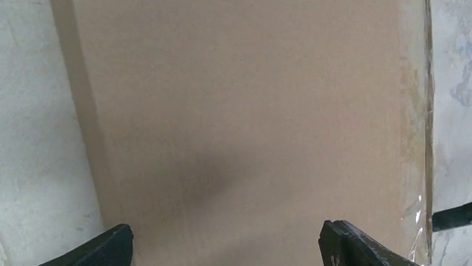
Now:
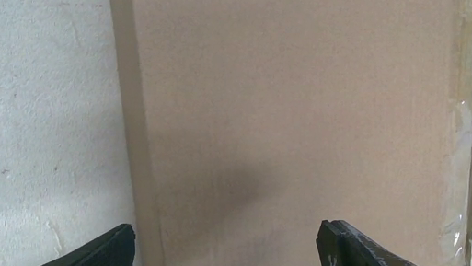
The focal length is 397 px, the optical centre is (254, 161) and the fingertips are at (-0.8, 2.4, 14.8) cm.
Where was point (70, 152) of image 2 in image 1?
[12, 157]
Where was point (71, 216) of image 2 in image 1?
[16, 224]
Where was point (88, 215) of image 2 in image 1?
[35, 222]
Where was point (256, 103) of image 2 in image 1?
[214, 98]
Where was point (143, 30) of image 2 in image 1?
[83, 30]
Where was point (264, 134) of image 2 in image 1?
[226, 129]
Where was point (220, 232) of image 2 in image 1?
[189, 230]
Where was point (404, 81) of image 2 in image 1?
[356, 74]
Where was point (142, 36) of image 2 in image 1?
[82, 36]
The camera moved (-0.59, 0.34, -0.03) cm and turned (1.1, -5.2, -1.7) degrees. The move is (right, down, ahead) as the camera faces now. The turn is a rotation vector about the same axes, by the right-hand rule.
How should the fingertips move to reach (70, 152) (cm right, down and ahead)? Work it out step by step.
Match in image 1: (12, 157)
Lens distortion: small, but the parallax is too slight for a reliable depth
Depth by eye: about 19.5 cm
Right of the camera = (x - centre x) * depth / focal length = (70 - 254) * 19.5 / 397 = -9.0 cm
Down from the camera = (y - centre y) * depth / focal length = (152 - 161) * 19.5 / 397 = -0.4 cm
Offset = (right, down, depth) - fingertips = (-9.0, -0.4, 19.5) - (-0.8, 2.4, 14.8) = (-8.2, -2.8, 4.7) cm
Between the fingers? no
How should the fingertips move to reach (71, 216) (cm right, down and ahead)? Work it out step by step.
Match in image 1: (16, 224)
Lens distortion: small, but the parallax is too slight for a reliable depth
Depth by eye: about 20.0 cm
Right of the camera = (x - centre x) * depth / focal length = (71 - 254) * 20.0 / 397 = -9.2 cm
Down from the camera = (y - centre y) * depth / focal length = (216 - 161) * 20.0 / 397 = 2.8 cm
Offset = (right, down, depth) - fingertips = (-9.2, 2.8, 20.0) - (-0.8, 2.4, 14.8) = (-8.4, 0.4, 5.2) cm
Between the fingers? no
